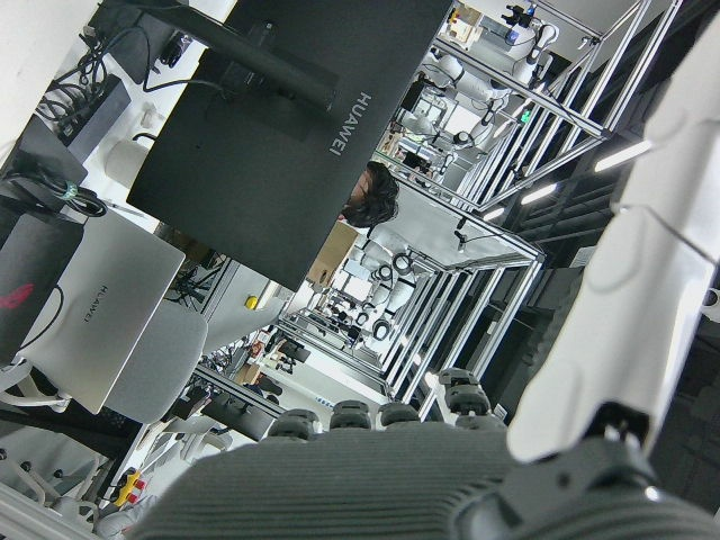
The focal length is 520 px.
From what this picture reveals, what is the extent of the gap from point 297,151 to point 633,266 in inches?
29.95

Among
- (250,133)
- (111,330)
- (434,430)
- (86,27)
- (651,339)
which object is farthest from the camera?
(111,330)

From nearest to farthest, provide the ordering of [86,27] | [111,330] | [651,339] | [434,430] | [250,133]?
[651,339], [434,430], [86,27], [250,133], [111,330]

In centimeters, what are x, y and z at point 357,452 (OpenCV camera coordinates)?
(-0.1, 3.7, 10.9)

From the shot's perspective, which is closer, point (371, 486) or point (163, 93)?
point (371, 486)

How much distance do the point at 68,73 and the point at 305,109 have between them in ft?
1.104

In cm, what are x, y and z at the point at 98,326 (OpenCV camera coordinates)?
(-47.3, 9.6, 93.7)

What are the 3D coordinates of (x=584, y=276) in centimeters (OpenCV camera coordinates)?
(4.3, 0.0, 10.1)

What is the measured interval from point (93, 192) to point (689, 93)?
0.912 metres

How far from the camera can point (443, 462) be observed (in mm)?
106

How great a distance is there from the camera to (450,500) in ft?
0.318

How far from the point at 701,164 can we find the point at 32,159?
2.651 ft

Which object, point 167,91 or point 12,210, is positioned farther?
point 167,91

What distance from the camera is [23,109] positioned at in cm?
58.7

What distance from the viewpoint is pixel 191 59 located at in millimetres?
1020

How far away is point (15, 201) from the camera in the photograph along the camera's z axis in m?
0.732

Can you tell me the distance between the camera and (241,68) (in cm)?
84.1

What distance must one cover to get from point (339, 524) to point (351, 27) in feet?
2.806

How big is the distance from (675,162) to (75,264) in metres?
1.021

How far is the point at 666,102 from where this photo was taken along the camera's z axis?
0.103 metres

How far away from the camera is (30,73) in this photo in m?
0.569

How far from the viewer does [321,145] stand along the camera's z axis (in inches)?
31.94

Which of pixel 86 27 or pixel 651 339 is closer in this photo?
pixel 651 339
